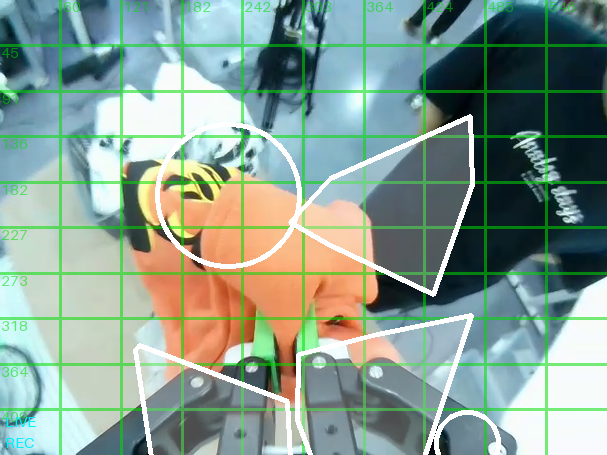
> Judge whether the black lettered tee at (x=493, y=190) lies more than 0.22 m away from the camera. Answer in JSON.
{"answer": true}
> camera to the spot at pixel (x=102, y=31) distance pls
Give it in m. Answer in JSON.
{"answer_m": 1.829}
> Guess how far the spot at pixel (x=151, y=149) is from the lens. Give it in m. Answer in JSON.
{"answer_m": 0.540}
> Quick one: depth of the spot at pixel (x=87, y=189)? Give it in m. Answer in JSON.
{"answer_m": 0.575}
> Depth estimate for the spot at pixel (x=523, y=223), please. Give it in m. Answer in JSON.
{"answer_m": 0.464}
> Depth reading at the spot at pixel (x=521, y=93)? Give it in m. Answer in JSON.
{"answer_m": 0.380}
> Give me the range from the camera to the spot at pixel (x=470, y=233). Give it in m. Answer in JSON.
{"answer_m": 0.553}
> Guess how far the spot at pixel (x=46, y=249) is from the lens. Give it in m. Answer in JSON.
{"answer_m": 0.589}
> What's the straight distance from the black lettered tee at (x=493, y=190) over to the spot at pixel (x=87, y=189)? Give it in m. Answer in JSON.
{"answer_m": 0.726}
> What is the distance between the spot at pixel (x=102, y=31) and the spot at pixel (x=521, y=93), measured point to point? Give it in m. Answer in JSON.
{"answer_m": 2.582}
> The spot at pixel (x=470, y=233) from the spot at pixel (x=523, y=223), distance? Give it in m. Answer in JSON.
{"answer_m": 0.105}
